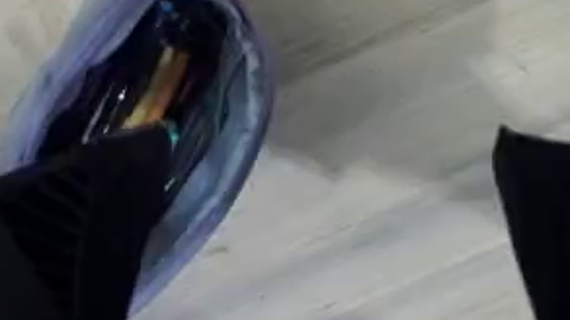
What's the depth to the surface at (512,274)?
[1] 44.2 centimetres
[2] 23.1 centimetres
1
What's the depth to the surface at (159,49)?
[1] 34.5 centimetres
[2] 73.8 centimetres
1
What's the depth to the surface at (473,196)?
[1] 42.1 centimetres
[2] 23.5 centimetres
1
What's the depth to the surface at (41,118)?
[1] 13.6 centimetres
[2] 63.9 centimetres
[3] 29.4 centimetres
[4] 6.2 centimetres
3
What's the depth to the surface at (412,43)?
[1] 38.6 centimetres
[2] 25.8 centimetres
1
